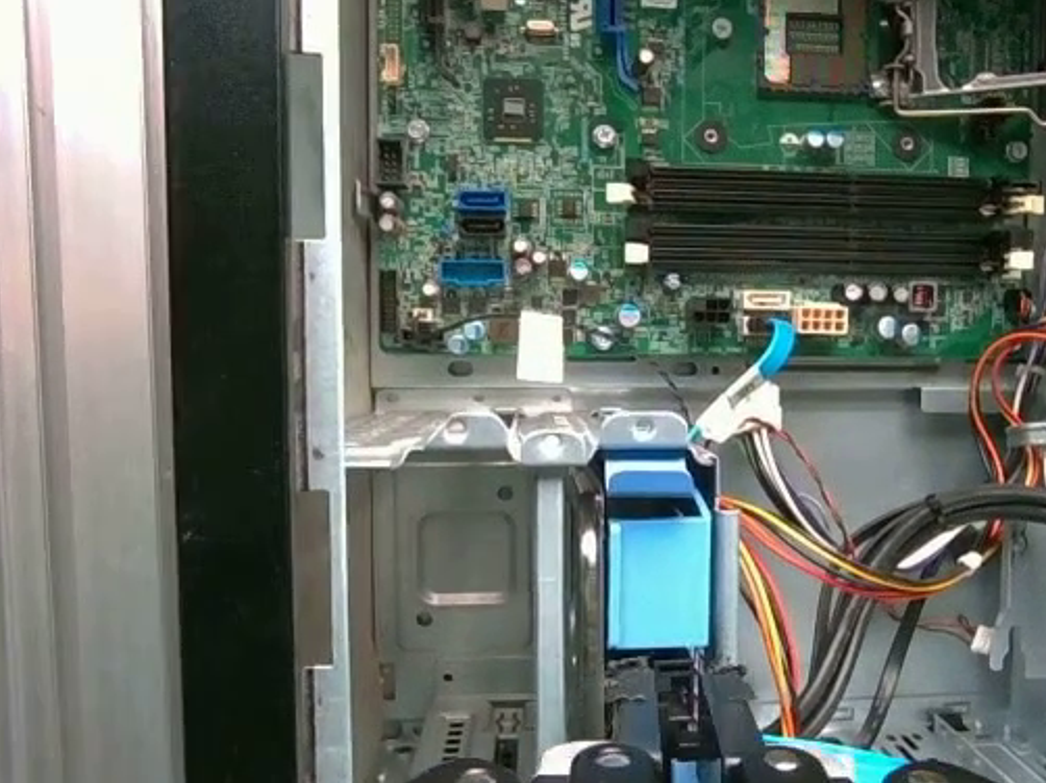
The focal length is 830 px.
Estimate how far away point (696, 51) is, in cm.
30.2
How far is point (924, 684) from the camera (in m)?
0.343
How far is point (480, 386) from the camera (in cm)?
30.9
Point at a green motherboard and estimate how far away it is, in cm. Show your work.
Location: (636, 121)
Edge pixels: (377, 120), (1027, 128)
Size in the image = √((1027 - 377)² + (128 - 120)²) = 650 px
True size ≈ 24.5 cm
Depth = focal length · true size / size in the image = 830 · 24.5 / 650 = 31.3 cm
